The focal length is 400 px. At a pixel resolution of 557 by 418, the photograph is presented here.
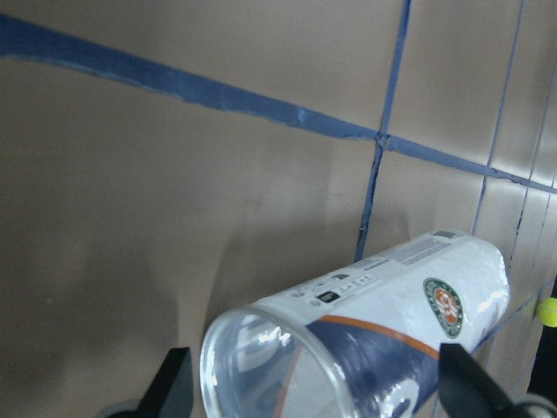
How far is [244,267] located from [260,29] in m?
0.100

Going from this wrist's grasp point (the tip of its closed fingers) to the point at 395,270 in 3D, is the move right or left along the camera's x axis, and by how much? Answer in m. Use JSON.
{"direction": "right", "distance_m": 0.044}

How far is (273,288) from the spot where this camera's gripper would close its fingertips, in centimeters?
4.6

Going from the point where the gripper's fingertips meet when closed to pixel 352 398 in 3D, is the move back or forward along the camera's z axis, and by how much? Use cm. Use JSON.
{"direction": "back", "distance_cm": 3.0}

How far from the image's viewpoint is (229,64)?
15.1 centimetres

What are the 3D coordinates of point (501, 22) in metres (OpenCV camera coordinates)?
(0.203, -0.172, 0.371)

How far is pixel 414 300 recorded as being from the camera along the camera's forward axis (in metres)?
0.181

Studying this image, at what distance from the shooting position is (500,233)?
537mm

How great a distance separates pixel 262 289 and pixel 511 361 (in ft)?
2.804

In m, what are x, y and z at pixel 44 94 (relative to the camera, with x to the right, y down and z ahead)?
(-0.064, -0.031, 0.108)

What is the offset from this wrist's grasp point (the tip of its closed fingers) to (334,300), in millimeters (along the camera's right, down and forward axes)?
(9, -22, 0)

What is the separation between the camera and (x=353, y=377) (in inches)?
5.30

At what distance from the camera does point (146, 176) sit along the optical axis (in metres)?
0.135

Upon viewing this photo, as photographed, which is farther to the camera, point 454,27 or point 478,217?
point 478,217

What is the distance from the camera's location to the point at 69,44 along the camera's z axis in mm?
110

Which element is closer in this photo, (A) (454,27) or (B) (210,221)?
(B) (210,221)

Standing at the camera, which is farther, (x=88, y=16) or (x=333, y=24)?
(x=333, y=24)

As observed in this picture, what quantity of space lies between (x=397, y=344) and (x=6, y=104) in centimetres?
15.0

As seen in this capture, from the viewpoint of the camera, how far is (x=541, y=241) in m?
0.816

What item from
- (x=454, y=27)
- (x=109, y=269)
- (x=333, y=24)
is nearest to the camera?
(x=109, y=269)

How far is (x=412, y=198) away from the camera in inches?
11.79

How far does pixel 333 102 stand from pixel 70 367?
160 millimetres

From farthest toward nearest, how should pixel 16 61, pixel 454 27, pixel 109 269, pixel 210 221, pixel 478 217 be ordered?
1. pixel 478 217
2. pixel 454 27
3. pixel 210 221
4. pixel 109 269
5. pixel 16 61

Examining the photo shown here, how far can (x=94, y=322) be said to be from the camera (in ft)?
0.433

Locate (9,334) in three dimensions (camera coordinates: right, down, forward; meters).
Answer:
(-0.077, 0.036, 0.113)

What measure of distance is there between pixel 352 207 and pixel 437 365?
0.120 meters

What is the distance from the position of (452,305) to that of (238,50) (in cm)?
15.3
